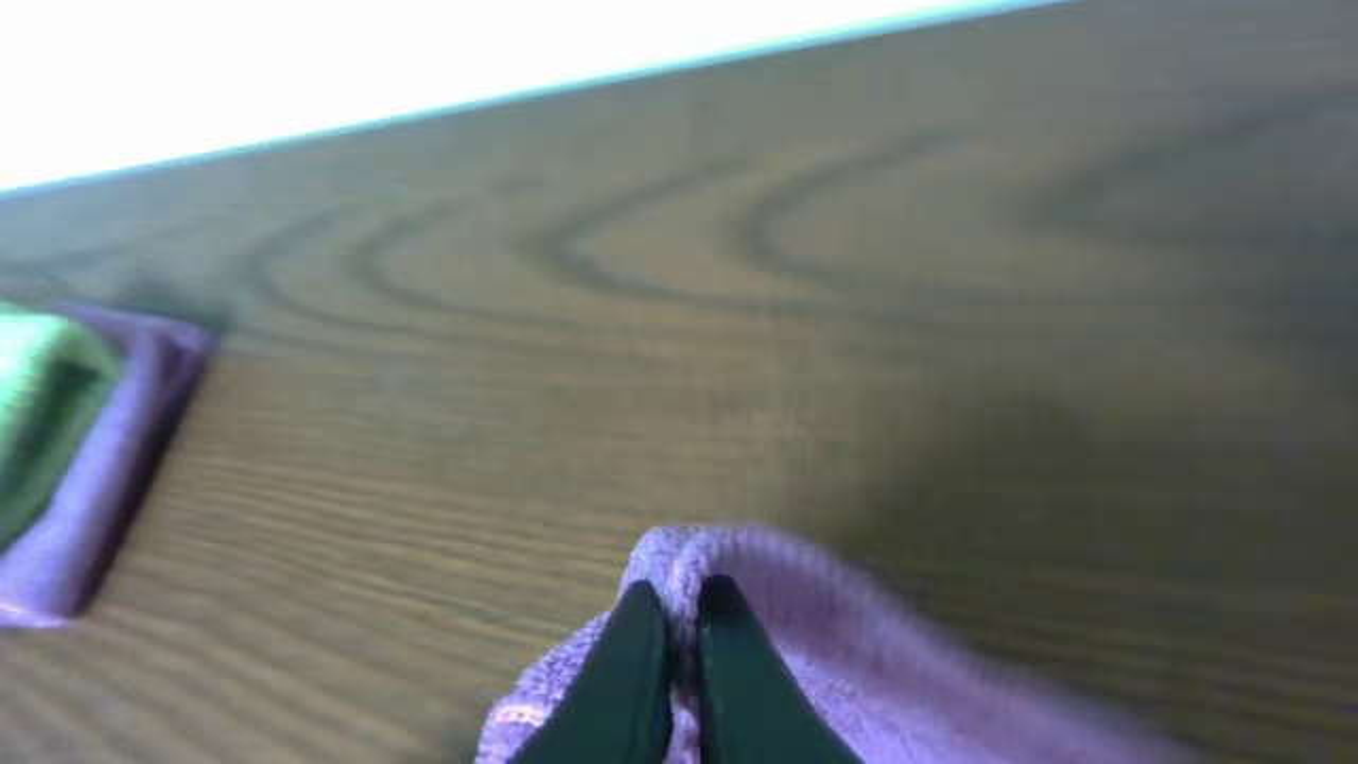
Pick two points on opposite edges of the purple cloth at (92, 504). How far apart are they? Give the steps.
Physical size ≈ 14.9 cm
Edge pixels: (66, 620), (137, 314)
Size in pixels = √((137 − 66)² + (620 − 314)²) = 314 px
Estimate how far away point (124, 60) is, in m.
0.44
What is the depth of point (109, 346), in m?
0.33
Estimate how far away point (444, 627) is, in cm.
23.2
